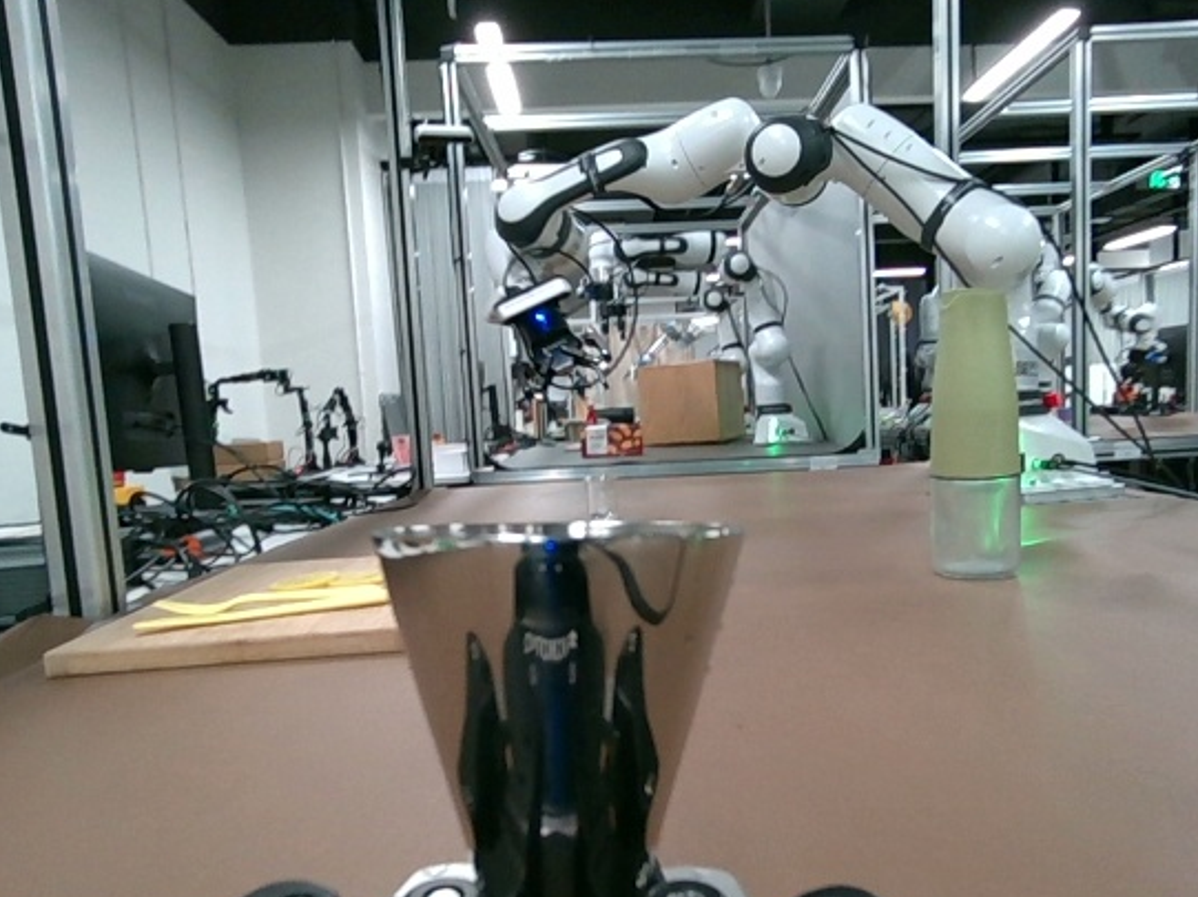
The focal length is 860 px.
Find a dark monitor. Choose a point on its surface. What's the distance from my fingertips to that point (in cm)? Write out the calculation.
Where the fingertips would meet: at (585, 833), depth ~ 16.4 cm
Dark monitor: at (147, 322), depth ~ 136.8 cm
Forward = object depth - fingertip depth = 136.8 - 16.4 = 120.4 cm
Right of the fingertips ~ -78.1 cm
Down from the fingertips ~ -36.4 cm
Distance = sqrt(forward**2 + right**2 + down**2) = sqrt(120.4**2 + (-78.1)**2 + (-36.4)**2) = 148.1 cm
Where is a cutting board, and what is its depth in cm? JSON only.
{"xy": [362, 632], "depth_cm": 56.9}
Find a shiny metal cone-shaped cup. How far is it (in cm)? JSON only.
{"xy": [559, 638], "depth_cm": 10.6}
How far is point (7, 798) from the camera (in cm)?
37.0
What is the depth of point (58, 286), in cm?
65.0
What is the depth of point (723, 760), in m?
0.371
